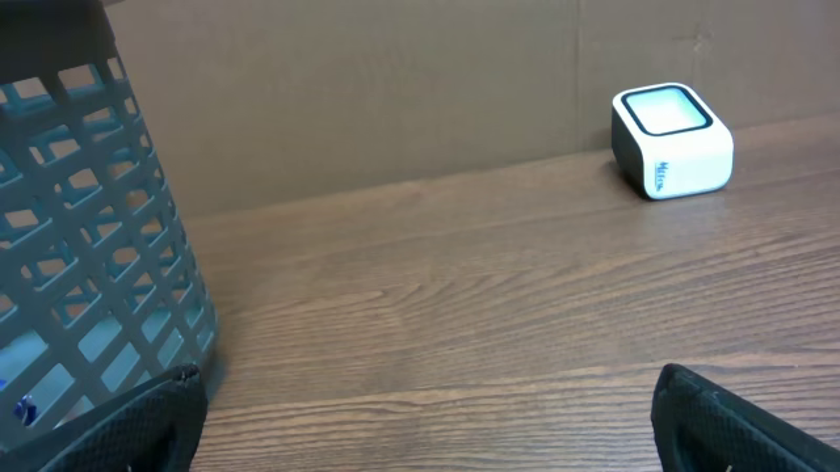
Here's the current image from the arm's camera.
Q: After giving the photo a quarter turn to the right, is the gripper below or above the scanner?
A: above
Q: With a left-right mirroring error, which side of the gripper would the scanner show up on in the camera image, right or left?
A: left
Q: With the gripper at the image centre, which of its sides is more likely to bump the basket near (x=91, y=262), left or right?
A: left
